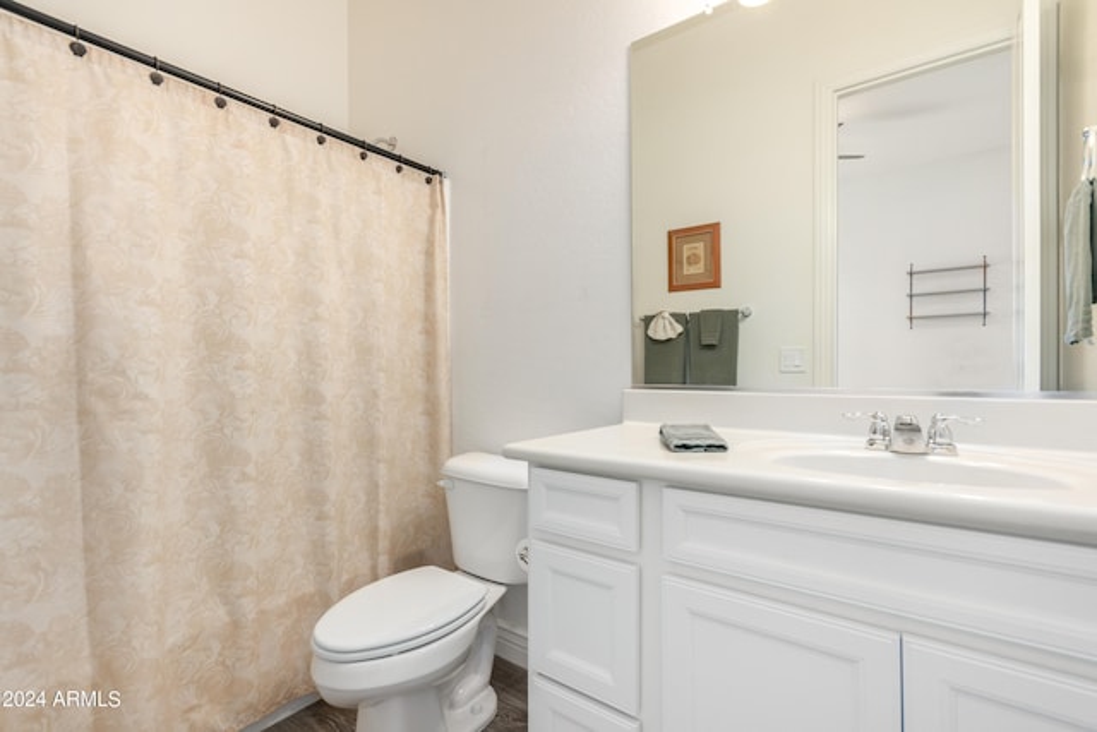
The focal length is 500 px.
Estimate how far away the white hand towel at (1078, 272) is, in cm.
94.5
